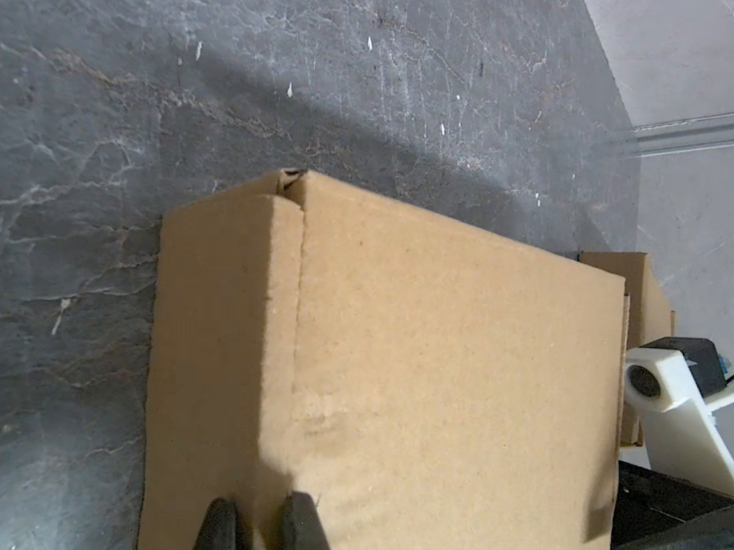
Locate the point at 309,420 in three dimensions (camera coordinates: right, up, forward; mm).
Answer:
(-15, -32, 107)

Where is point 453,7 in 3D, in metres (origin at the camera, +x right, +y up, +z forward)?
(0.043, 0.137, 0.262)

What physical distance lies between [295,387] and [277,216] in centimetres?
3.7

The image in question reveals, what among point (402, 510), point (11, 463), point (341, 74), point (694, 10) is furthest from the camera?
point (694, 10)

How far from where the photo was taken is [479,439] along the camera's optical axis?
0.172 m

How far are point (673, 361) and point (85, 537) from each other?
1.019 feet

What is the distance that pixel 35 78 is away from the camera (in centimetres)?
8.9

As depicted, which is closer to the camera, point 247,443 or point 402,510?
point 247,443

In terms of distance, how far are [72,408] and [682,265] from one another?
887 millimetres

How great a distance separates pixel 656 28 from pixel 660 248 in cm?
34.2

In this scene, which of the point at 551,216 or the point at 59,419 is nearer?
the point at 59,419

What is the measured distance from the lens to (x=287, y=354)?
0.098m

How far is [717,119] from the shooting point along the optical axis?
78.2cm

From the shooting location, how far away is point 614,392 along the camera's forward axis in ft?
0.992

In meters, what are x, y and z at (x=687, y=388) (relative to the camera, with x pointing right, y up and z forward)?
(0.171, -0.060, 0.303)

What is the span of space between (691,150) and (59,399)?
0.933m

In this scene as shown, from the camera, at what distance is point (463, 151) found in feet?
0.914

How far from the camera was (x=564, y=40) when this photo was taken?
0.439m

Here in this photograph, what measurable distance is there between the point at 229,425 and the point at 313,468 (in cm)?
2.5

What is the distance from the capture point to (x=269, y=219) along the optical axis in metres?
0.094

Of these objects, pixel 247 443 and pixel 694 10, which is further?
pixel 694 10

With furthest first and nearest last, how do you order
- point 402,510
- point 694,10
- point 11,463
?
point 694,10 → point 402,510 → point 11,463

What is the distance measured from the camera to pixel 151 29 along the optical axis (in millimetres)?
113
